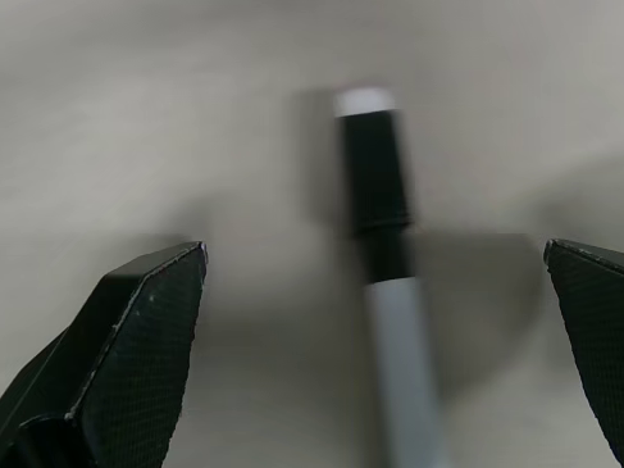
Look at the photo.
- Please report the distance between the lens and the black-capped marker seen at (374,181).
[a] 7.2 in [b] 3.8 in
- [b]
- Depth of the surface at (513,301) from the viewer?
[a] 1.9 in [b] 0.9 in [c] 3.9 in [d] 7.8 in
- [c]
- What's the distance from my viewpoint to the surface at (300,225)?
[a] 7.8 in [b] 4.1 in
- [b]
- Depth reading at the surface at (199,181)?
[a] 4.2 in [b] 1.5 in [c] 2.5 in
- [a]
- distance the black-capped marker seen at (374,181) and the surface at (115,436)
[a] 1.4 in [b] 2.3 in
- [b]
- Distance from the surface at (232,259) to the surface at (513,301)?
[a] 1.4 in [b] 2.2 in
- [b]
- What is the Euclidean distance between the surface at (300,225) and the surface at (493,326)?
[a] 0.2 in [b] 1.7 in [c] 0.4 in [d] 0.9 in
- [b]
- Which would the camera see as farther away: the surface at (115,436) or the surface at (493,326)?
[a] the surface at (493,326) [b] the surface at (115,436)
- [a]
